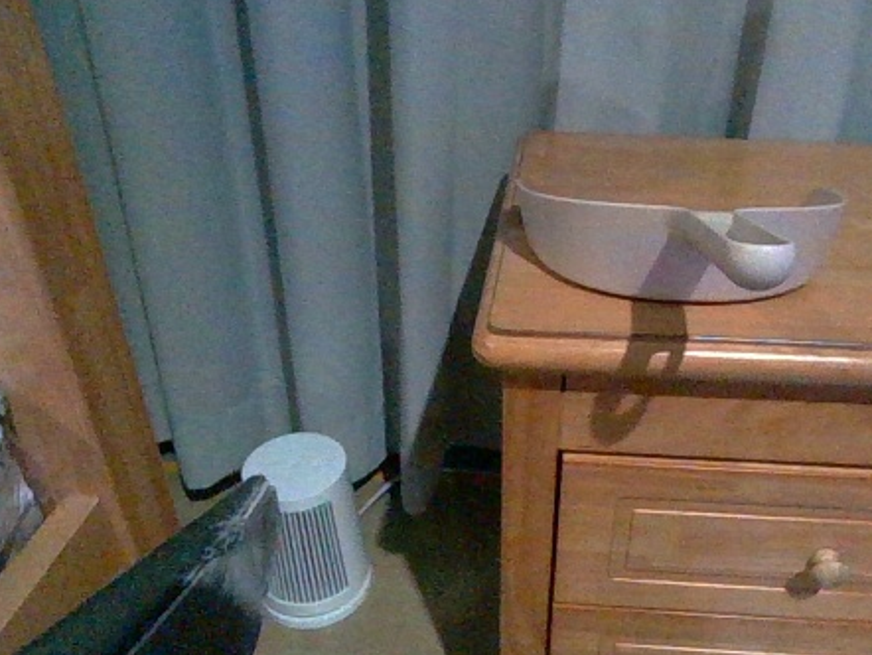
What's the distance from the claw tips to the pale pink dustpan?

around 37.2 centimetres

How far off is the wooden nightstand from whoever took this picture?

around 50.7 centimetres

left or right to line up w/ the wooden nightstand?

right

